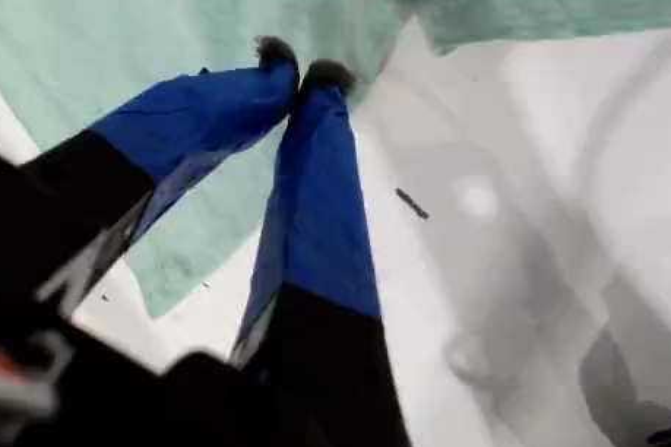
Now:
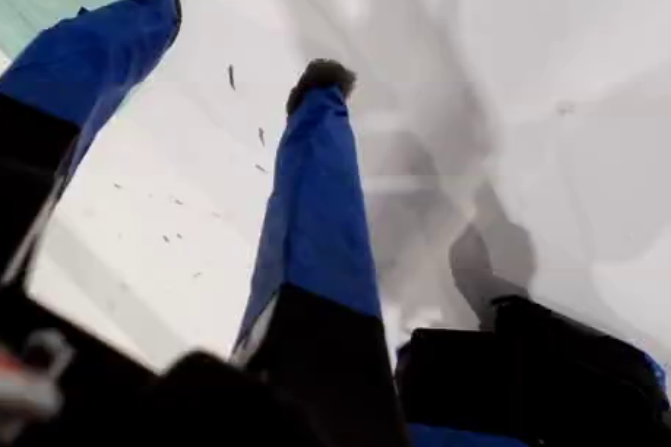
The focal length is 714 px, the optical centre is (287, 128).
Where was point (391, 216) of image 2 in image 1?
[508, 326]
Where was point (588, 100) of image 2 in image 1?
out of view
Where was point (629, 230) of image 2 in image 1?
out of view
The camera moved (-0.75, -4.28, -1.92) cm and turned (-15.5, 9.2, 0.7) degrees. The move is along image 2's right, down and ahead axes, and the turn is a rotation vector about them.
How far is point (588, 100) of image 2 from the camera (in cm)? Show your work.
In image 1: out of view, so can't triangulate
Depth ~ 26.2 cm
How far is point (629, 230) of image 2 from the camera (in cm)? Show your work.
In image 1: out of view, so can't triangulate
Depth ~ 28.1 cm
